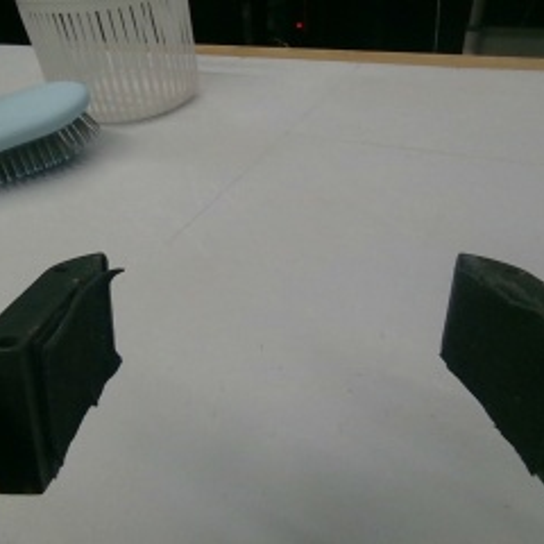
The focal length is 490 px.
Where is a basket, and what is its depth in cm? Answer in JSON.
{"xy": [112, 44], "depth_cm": 33.7}
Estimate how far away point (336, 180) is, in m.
0.274
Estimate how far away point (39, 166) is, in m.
0.325
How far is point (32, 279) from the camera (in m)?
0.233
